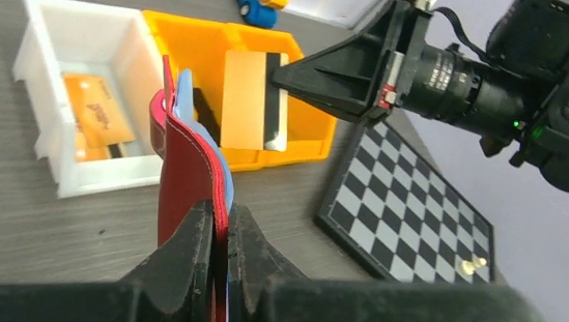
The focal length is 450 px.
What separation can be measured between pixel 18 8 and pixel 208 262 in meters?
0.479

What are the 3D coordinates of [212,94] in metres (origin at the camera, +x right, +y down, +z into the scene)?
(-0.091, -0.084, 0.558)

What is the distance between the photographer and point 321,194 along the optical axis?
613mm

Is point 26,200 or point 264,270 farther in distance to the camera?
point 26,200

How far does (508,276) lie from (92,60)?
764mm

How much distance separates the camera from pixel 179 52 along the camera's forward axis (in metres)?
0.524

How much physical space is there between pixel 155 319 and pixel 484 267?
77.4 cm

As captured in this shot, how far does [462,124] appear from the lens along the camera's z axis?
391mm

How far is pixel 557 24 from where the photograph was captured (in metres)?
0.341

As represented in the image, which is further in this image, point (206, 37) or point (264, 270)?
point (206, 37)

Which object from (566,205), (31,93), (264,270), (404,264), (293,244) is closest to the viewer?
(264,270)

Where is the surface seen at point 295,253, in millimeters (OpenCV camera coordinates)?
(12, 107, 523)

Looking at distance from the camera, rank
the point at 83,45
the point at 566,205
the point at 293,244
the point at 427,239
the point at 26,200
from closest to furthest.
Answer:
the point at 26,200, the point at 83,45, the point at 293,244, the point at 427,239, the point at 566,205

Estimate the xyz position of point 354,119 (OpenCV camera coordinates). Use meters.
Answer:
(0.058, -0.035, 0.390)

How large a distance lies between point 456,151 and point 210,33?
0.560 metres

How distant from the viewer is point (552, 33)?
346 millimetres

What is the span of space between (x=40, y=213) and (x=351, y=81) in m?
0.283

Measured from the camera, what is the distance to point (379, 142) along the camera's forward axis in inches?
29.42

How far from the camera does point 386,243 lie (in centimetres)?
60.7

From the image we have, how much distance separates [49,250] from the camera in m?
0.344

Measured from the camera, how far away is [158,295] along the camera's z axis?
0.235 ft

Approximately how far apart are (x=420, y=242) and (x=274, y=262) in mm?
605
